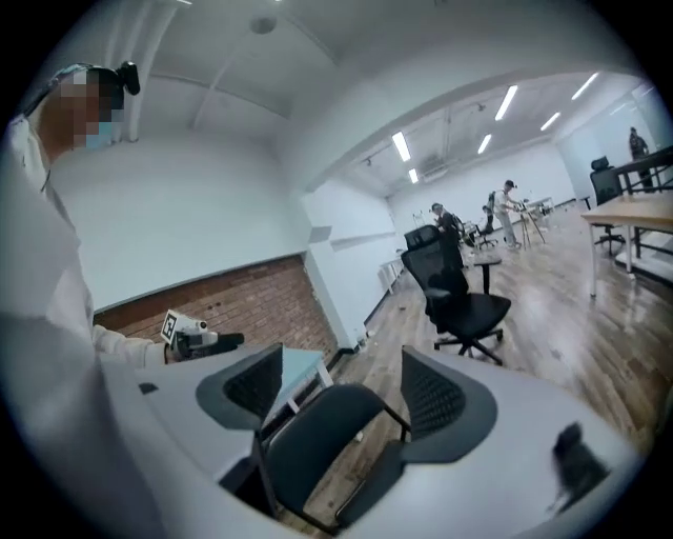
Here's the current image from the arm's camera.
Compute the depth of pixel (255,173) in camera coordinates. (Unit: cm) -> It's roughly 155.5 centimetres from the lens.
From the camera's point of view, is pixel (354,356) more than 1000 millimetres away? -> Yep.
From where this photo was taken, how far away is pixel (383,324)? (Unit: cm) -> Close to 237.8 centimetres.
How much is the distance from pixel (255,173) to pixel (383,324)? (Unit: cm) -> It comes to 273.4 centimetres.
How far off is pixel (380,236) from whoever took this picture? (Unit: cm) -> I'd say 456.7 centimetres.
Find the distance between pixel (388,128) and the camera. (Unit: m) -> It's 1.192 metres away.
